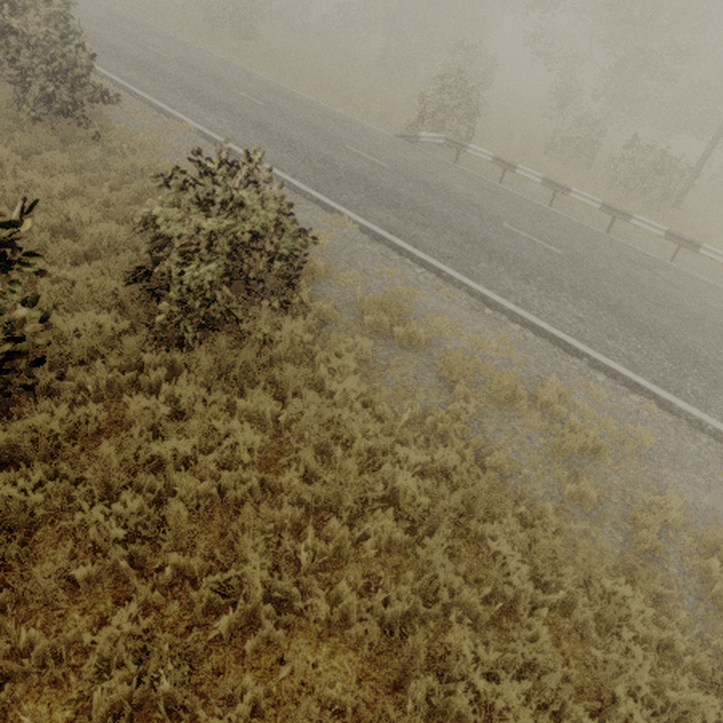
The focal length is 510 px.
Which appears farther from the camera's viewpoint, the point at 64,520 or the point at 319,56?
the point at 319,56

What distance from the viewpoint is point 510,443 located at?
7.07 m

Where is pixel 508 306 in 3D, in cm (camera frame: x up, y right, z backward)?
(108, 289, -977)

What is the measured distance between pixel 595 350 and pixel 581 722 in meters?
6.06

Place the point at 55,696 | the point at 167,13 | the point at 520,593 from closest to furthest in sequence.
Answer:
1. the point at 55,696
2. the point at 520,593
3. the point at 167,13

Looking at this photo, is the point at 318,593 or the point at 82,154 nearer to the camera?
the point at 318,593

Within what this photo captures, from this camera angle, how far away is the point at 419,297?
9.62 m

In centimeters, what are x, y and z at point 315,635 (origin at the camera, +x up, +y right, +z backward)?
(-240, -39, -492)

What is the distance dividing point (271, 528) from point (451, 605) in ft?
6.26

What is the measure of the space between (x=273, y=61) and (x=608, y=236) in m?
19.3

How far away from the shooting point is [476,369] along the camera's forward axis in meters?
8.16

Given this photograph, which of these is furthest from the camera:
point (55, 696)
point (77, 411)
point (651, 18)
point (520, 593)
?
point (651, 18)

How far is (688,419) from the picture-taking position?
823 cm

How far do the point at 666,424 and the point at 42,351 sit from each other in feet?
29.9

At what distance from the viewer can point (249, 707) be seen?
422cm

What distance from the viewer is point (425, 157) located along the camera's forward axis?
16.8 m

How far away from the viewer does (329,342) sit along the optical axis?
25.4ft

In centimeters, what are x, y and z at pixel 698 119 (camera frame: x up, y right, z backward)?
(1178, 1644, -2274)

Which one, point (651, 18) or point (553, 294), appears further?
point (651, 18)

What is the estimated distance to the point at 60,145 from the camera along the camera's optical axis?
11.0 meters

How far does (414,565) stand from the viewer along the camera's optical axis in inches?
211

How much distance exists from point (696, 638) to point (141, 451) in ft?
19.9

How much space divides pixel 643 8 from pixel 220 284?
24317mm
